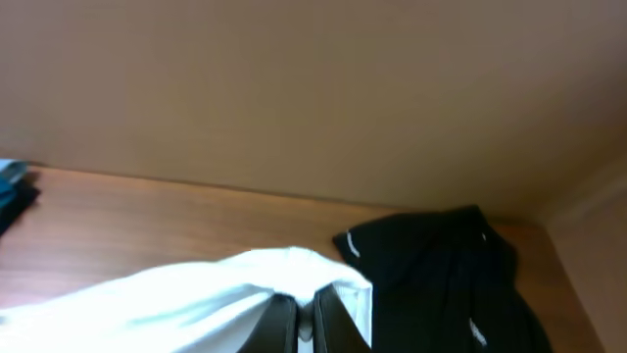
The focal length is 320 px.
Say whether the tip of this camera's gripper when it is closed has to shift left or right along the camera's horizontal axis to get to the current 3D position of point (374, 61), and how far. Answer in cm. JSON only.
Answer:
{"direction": "right", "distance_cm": 9.1}

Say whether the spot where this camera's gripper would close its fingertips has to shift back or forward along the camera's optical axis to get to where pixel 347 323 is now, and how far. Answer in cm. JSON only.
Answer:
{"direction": "back", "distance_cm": 3.0}

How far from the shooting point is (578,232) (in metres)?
0.66

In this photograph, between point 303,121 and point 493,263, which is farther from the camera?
point 493,263

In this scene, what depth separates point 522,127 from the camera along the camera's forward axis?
523 millimetres

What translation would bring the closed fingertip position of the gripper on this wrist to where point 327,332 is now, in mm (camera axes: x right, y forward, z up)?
(4, -33, 4)

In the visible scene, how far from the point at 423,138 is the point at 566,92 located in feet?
0.69

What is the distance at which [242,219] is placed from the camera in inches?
26.76

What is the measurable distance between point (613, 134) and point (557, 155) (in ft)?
0.26

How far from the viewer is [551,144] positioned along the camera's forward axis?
1.797ft

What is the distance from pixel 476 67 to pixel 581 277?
52.4cm

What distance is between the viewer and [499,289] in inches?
24.42

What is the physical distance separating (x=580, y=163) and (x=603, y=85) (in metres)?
0.18

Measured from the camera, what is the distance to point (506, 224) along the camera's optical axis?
739mm

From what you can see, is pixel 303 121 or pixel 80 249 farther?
pixel 80 249

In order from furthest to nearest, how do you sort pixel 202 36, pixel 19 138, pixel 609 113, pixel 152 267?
pixel 19 138 → pixel 152 267 → pixel 609 113 → pixel 202 36

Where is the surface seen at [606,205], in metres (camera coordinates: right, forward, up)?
(0.574, 0.609, -0.057)

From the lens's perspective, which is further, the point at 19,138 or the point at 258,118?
the point at 19,138

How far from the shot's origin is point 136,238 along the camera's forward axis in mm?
628

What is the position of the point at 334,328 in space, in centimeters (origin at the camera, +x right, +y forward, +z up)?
(0.5, 6.2, -3.0)

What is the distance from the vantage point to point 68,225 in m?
0.63

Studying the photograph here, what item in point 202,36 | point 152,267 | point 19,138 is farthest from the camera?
point 19,138

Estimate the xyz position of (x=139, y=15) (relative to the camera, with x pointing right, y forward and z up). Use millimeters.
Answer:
(-228, 420, 214)

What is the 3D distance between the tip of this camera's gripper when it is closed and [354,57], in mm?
409

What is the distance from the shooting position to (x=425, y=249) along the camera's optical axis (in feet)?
2.15

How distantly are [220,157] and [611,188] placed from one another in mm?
758

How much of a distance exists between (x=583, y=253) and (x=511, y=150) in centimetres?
29.6
